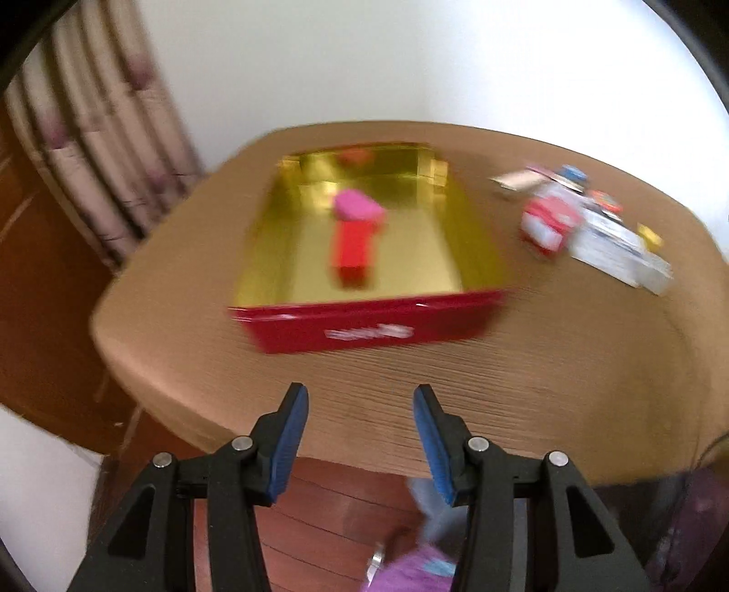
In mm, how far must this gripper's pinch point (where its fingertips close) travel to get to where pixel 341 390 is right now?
32

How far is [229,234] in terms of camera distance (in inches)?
10.66

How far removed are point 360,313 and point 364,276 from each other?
0.064m

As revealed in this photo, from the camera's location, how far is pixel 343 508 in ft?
1.866

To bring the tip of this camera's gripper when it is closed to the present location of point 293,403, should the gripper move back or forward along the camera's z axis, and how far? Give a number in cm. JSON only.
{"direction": "back", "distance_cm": 3.4}

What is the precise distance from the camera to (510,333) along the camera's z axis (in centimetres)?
16.2

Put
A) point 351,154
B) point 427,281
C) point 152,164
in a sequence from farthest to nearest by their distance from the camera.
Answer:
point 152,164
point 351,154
point 427,281

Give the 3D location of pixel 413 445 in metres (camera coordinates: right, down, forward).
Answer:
(0.027, 0.070, 0.135)

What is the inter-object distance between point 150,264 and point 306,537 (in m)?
0.689

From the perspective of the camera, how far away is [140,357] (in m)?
0.200

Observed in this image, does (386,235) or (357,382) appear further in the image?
(386,235)

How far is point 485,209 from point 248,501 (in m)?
0.273

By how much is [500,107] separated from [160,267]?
2.021 ft

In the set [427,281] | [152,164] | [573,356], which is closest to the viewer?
[573,356]

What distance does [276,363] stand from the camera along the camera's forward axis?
0.175m

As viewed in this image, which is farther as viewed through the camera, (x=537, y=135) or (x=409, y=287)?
(x=537, y=135)

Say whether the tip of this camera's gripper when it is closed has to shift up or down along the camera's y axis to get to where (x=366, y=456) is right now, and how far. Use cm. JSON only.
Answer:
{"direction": "down", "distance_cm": 4.2}

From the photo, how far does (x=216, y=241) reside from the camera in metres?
0.269

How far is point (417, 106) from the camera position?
0.437m

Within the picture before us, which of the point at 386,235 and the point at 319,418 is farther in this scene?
the point at 386,235

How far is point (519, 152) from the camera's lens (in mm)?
303

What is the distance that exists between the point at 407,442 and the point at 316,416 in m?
0.053

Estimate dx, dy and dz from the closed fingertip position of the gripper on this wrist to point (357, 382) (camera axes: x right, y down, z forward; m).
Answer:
(-0.002, 0.006, 0.030)

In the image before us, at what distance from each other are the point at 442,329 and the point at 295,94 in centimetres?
60.6

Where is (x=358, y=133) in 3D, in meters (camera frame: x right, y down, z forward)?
(-0.006, -0.291, 0.389)

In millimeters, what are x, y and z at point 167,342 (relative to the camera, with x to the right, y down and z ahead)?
(-169, 26, 202)

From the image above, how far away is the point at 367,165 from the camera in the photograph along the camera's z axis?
290mm
